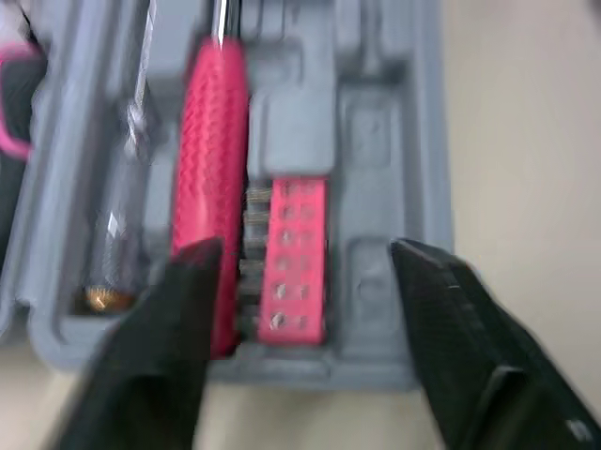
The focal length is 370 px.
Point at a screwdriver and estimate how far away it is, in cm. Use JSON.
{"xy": [211, 163], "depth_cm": 11.3}
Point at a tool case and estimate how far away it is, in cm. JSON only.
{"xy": [345, 72], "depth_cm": 12.6}
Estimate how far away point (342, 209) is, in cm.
11.9
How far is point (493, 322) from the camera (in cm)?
6.3
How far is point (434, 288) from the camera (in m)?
0.079
